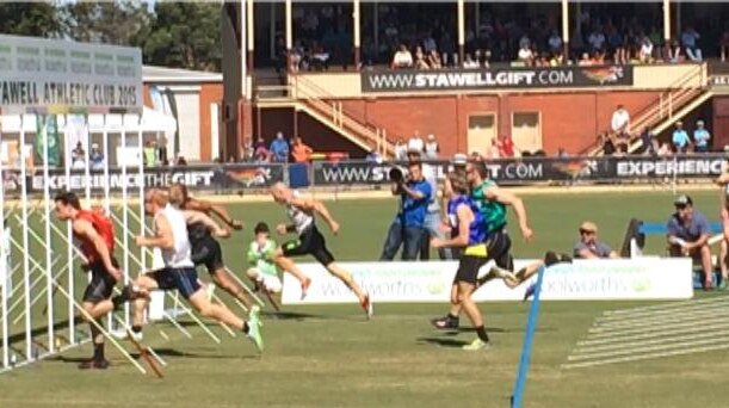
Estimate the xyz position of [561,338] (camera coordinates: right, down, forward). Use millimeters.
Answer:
(1973, 1346, 17719)

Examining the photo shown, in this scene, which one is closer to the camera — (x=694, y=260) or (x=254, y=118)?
(x=694, y=260)

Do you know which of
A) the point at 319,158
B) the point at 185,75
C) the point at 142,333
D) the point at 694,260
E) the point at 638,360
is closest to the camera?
the point at 638,360

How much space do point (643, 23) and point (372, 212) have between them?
76.1ft

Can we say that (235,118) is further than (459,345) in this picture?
Yes

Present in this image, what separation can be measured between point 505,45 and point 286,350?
42811mm

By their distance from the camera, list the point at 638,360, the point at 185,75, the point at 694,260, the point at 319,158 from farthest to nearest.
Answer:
the point at 185,75 > the point at 319,158 > the point at 694,260 > the point at 638,360

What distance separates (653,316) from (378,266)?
13.1 ft

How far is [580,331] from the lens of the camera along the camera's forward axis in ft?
60.3

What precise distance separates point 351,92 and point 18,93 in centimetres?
4041

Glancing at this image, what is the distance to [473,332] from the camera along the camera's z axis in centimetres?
1866

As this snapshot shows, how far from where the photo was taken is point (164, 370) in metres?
15.9

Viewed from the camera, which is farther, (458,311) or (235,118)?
(235,118)

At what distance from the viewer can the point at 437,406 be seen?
1345 cm

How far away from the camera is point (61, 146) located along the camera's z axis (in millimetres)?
19406

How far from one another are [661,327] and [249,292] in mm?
5914

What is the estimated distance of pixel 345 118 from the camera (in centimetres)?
5591

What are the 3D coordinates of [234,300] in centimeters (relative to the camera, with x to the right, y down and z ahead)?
(-163, 120, 2212)

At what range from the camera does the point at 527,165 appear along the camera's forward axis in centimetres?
4753

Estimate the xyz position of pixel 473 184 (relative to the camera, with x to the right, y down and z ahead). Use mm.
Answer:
(1076, -195, 17516)

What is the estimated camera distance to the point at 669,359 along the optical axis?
15766 mm

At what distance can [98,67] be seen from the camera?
1819 cm

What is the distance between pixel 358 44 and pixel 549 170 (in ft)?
38.8
